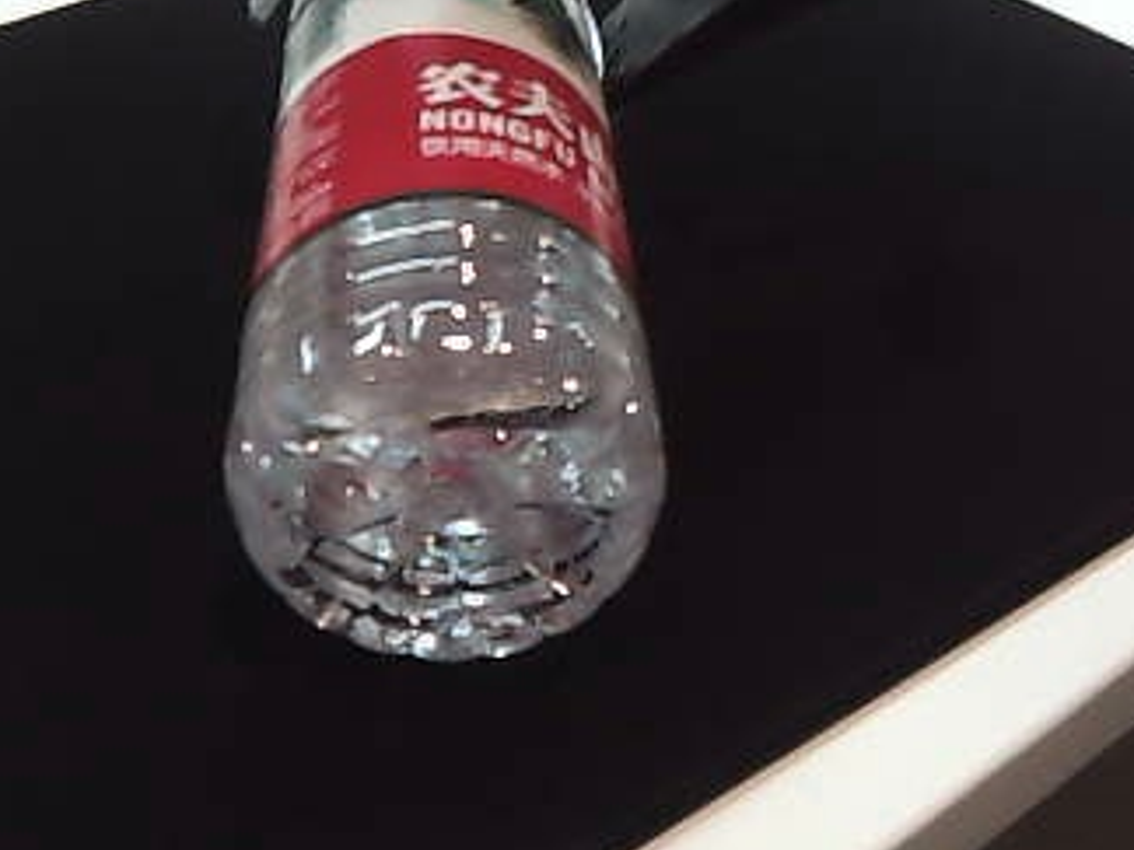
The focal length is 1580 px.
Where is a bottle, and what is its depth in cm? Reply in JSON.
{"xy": [446, 428], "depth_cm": 21.8}
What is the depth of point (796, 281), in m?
0.320
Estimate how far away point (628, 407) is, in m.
0.222
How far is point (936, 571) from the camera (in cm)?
26.0
